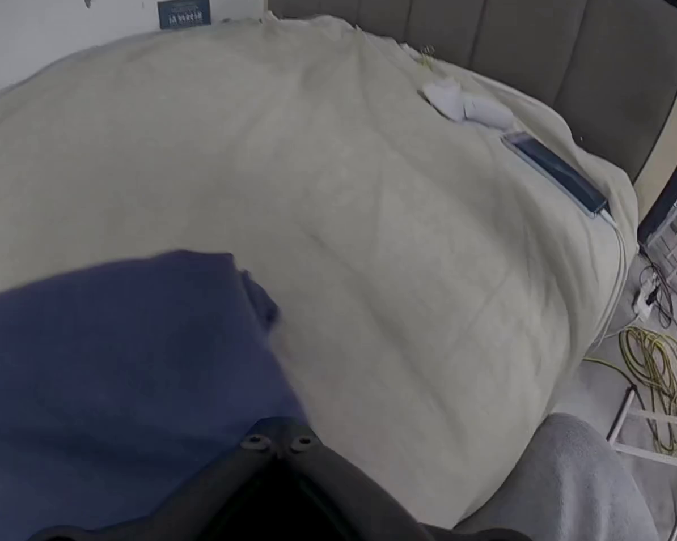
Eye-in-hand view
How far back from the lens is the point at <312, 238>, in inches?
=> ~7.5 inches.
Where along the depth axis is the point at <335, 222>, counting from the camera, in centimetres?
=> ~20.3 centimetres.
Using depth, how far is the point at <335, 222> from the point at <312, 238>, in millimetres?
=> ~21 millimetres.
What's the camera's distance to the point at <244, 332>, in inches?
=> ~5.0 inches.
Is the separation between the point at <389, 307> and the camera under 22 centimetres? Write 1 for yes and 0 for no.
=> 1
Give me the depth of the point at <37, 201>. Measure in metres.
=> ~0.172 metres.
